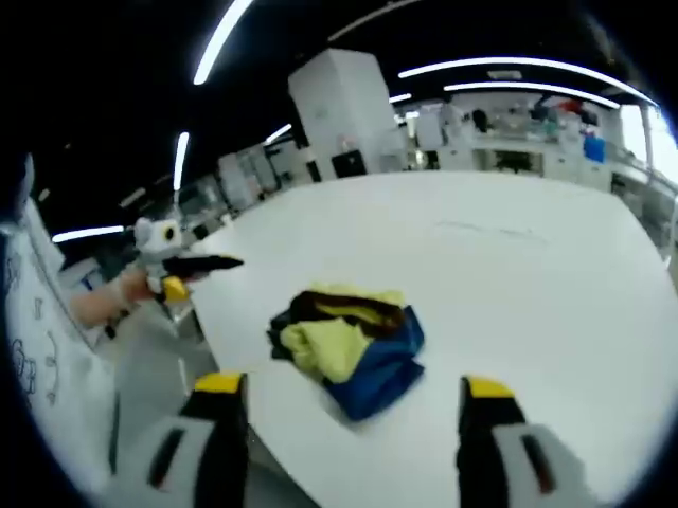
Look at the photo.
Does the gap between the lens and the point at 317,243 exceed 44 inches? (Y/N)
N.
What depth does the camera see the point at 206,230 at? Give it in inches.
152
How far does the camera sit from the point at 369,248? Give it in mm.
516
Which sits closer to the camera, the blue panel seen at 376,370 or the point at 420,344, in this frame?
blue panel seen at 376,370
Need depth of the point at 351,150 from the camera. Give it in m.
2.52
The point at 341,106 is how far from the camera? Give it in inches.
89
